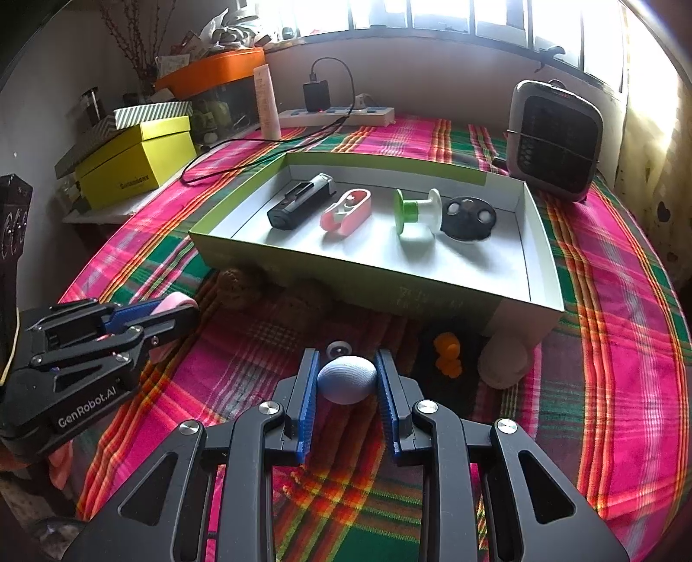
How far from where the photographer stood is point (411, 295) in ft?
0.42

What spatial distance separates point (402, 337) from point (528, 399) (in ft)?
0.26

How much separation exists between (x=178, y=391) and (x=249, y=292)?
0.247 feet

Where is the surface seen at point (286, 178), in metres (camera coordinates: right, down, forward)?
(-0.062, -0.119, 0.262)

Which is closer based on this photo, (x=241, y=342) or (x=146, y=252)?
(x=241, y=342)

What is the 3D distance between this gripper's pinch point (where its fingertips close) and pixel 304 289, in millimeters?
45

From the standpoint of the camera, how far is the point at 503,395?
11.1 centimetres

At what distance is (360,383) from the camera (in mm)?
102

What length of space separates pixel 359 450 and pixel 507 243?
0.588ft

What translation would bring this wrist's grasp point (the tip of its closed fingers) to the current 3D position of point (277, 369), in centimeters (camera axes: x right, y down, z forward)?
(-3.6, 0.6, 0.6)

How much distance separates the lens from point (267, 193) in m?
0.24

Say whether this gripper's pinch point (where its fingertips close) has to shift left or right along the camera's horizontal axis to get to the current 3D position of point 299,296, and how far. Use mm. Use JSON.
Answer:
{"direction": "left", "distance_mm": 25}

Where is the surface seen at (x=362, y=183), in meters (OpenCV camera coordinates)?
(0.018, -0.105, 0.247)

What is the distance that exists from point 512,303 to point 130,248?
1.193ft

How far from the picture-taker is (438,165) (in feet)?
0.68

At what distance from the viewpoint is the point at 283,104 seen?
561 millimetres

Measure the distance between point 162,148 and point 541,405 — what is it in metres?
0.59

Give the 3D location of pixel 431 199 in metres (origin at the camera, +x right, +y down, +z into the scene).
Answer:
(0.063, -0.064, 0.175)

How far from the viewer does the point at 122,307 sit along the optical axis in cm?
12.3

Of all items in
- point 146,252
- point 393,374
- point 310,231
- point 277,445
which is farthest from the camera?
point 146,252

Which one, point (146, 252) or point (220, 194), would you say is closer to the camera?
point (146, 252)

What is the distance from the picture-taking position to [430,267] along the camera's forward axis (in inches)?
6.71

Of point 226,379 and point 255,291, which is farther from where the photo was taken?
point 255,291

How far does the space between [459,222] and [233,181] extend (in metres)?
0.28

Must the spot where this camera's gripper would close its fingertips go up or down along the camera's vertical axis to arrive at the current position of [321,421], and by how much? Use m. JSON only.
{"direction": "down", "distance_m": 0.026}

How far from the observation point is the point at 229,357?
14.2 centimetres

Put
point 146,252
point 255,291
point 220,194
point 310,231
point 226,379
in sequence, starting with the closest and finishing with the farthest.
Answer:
point 226,379
point 255,291
point 310,231
point 146,252
point 220,194
